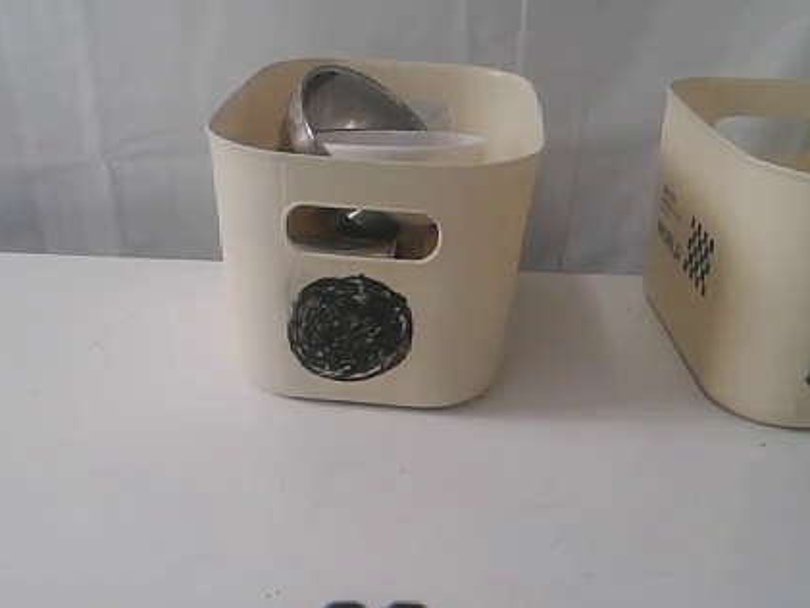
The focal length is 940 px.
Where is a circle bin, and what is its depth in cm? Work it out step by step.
Location: (376, 328)
Opposite edges: (219, 221), (522, 242)
Size in pixels = √((522 − 219)² + (242 − 221)²) = 304 px
Physical size ≈ 15.8 cm
Distance from the camera = focal length × physical size / size in pixels = 940 × 15.8 / 304 = 48.9 cm
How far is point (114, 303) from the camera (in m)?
0.649
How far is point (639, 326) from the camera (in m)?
0.649
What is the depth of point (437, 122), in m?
0.676
